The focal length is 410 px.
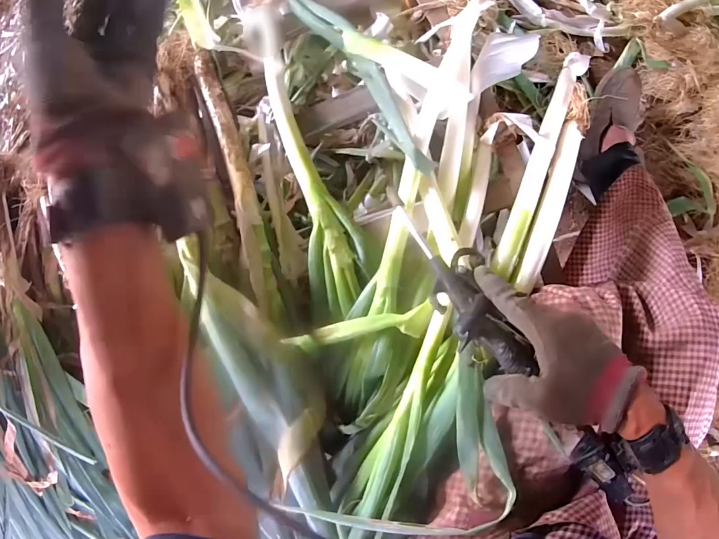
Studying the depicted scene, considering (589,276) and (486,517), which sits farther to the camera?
(589,276)

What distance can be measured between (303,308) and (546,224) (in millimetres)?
314

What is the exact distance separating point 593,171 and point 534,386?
533mm

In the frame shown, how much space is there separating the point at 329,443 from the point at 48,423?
1.476ft

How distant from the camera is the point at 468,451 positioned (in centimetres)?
34.6

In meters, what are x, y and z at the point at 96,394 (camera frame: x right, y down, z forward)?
(-0.139, 0.062, 0.173)

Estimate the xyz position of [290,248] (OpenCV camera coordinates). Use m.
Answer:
(-0.088, -0.028, 0.518)

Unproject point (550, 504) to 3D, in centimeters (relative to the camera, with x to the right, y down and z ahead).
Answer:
(20.8, 24.0, 34.1)

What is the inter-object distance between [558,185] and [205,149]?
1.486 ft

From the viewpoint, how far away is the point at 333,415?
0.493 meters

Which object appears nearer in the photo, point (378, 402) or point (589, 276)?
point (378, 402)

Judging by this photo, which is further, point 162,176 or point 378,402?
point 378,402

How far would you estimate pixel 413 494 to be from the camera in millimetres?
382

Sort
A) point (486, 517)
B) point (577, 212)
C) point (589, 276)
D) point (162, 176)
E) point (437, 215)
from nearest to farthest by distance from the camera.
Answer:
point (162, 176), point (486, 517), point (437, 215), point (589, 276), point (577, 212)

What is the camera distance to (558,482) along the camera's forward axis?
345 millimetres

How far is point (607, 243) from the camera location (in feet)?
1.848

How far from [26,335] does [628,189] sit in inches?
39.98

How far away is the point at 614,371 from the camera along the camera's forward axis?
0.839 ft

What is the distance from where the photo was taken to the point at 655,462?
0.727 ft

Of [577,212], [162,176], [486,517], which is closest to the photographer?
[162,176]

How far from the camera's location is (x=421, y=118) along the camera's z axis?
17.55 inches

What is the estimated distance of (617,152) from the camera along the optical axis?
0.587 meters

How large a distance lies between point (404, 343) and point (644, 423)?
27.2cm
